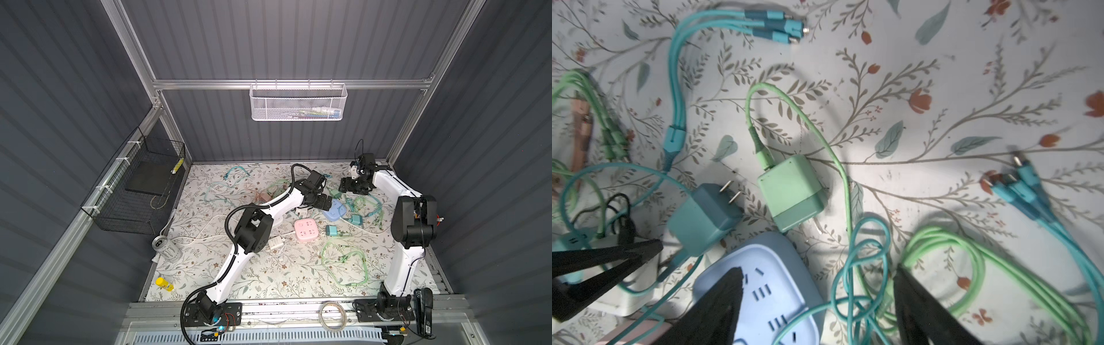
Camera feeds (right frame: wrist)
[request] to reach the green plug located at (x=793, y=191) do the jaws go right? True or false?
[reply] false
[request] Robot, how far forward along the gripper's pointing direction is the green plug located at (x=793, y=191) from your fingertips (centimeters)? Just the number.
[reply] 6.0
